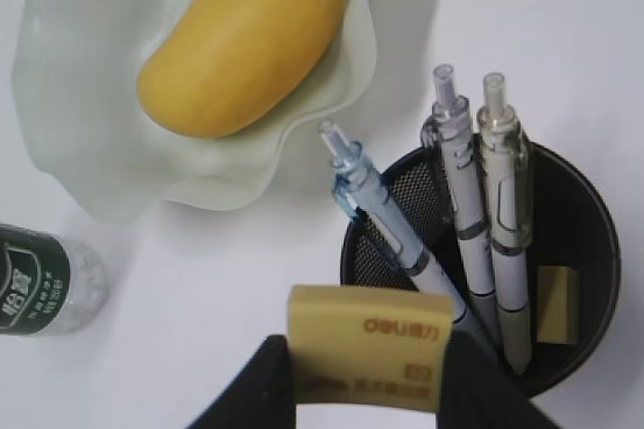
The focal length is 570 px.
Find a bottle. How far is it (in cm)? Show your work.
Position in the image: (52, 276)
Endpoints: (54, 237), (54, 333)
Apparent span = 333 − 237 = 96 px
Actual span ≈ 5.3 cm
Distance = focal length × actual span ÷ apparent span = 570 × 5.3 ÷ 96 = 31.5 cm
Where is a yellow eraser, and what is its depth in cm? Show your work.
Position in the image: (366, 344)
Endpoints: (288, 342), (444, 352)
Apparent span = √((444 − 288)² + (352 − 342)²) = 156 px
Actual span ≈ 2.9 cm
Distance = focal length × actual span ÷ apparent span = 570 × 2.9 ÷ 156 = 10.6 cm
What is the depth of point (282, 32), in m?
0.277
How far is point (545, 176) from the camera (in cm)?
17.8
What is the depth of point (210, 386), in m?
0.301
